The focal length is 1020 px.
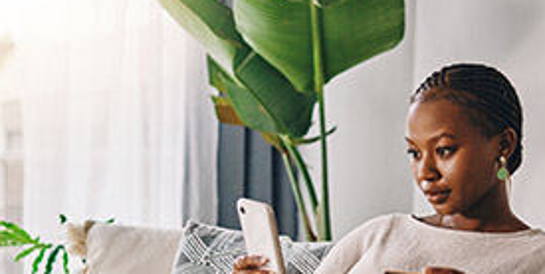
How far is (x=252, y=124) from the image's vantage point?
8.28 feet

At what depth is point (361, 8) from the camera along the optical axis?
2.16 m

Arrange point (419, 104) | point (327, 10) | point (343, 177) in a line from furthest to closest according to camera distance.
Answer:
point (343, 177) > point (327, 10) > point (419, 104)

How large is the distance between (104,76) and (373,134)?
820 millimetres

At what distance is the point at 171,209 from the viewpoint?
3.07 metres

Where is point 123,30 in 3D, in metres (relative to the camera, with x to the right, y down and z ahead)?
(-0.44, -0.31, 3.00)

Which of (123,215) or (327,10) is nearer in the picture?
(327,10)

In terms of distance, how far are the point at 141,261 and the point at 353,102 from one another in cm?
78

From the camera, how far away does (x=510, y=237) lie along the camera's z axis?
1633mm

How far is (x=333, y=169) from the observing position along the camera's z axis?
113 inches

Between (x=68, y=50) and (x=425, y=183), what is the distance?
1.55m

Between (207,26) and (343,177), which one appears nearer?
(207,26)

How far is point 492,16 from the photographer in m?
2.24

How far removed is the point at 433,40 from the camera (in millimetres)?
2471

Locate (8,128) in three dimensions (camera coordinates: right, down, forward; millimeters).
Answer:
(-777, -27, 2987)

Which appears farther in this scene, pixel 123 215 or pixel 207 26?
pixel 123 215

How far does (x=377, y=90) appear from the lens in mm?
2700

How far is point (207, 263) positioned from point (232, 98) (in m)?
0.51

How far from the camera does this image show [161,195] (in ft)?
10.0

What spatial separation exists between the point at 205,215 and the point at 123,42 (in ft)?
1.89

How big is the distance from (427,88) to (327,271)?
385mm

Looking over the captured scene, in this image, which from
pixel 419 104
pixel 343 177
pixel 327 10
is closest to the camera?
pixel 419 104

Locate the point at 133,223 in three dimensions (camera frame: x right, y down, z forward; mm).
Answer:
(-410, 255, 2992)
